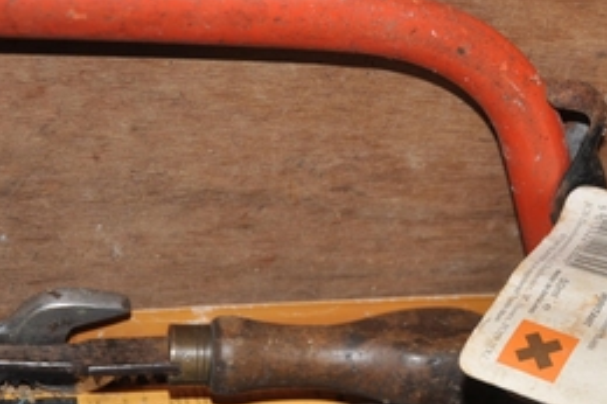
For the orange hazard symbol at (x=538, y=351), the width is 2 centimeters.
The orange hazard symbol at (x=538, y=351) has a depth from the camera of 57 centimeters.
